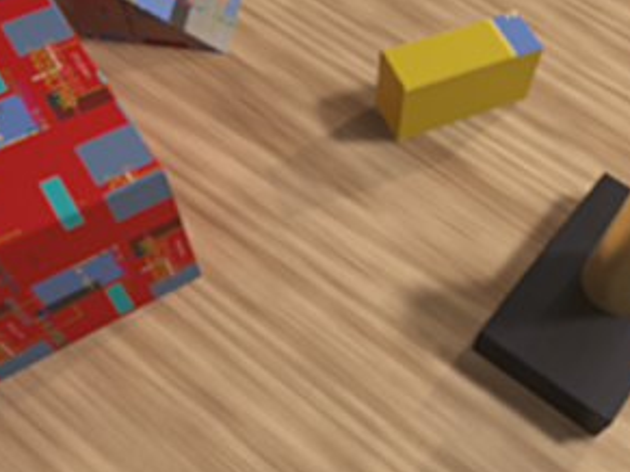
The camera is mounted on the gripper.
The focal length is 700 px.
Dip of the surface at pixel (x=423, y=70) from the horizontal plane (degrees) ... 1
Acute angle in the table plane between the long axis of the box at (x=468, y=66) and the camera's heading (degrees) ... 69
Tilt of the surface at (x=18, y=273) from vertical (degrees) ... 0
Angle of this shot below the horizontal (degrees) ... 59
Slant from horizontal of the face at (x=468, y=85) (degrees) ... 90
